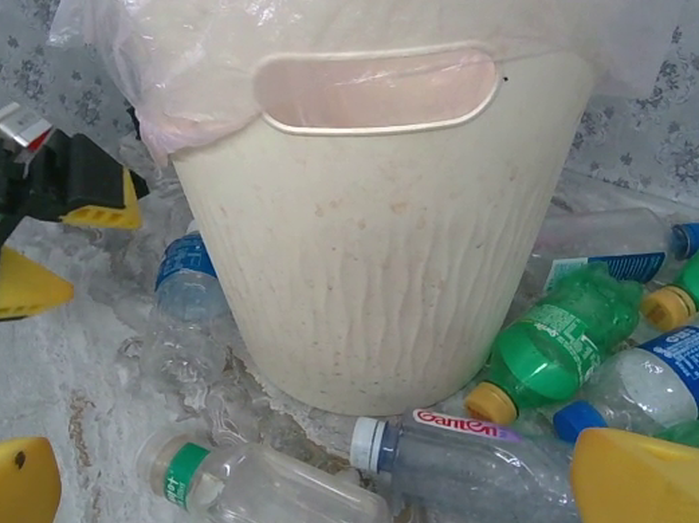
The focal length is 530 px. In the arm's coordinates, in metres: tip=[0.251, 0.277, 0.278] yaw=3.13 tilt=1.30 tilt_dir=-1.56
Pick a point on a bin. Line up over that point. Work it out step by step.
Bin: at (365, 115)
Spot straight below the gripper: below the image
Gap right in the image ~ 0.022 m
Gap up in the image ~ 0.138 m
Image right, in the arm's axes = (cos(yaw), sin(yaw)) = (cos(3.13), sin(3.13)) = (-1.000, 0.012)
Image up, in the arm's axes = (-sin(yaw), cos(yaw)) = (-0.012, -1.000)
Move = gap right * image right + gap up * image up = 0.022 * (-1.000, 0.012) + 0.138 * (-0.012, -1.000) = (-0.024, -0.138) m
Target = tip + move = (0.251, 0.277) + (-0.024, -0.138) = (0.227, 0.139) m
Distance to move = sqrt((-0.024)**2 + (-0.138)**2) = 0.140 m
Lined up before the move (within 0.02 m)? 0.140 >= 0.02, so no
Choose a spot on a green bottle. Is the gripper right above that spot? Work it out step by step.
Green bottle: at (544, 357)
Spot straight below the gripper: below the image
Gap right in the image ~ 0.136 m
Gap up in the image ~ 0.169 m
Image right, in the arm's axes = (cos(yaw), sin(yaw)) = (cos(3.13), sin(3.13)) = (-1.000, 0.012)
Image up, in the arm's axes = (-sin(yaw), cos(yaw)) = (-0.012, -1.000)
Move = gap right * image right + gap up * image up = 0.136 * (-1.000, 0.012) + 0.169 * (-0.012, -1.000) = (-0.138, -0.167) m
Target = tip + move = (0.251, 0.277) + (-0.138, -0.167) = (0.113, 0.110) m
Distance to move = sqrt((-0.138)**2 + (-0.167)**2) = 0.217 m
Lined up (within 0.02 m)? 0.217 >= 0.02, so no
